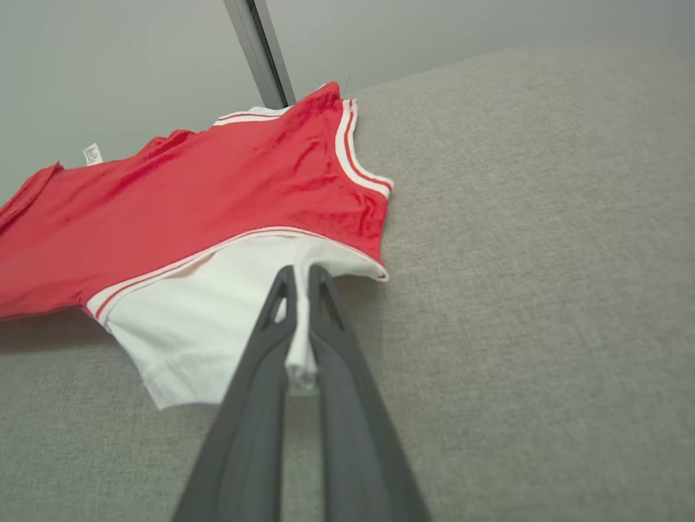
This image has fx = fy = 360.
From where the camera stands, is the point at [59, 157] or the point at [49, 24] closer?
Answer: the point at [49, 24]
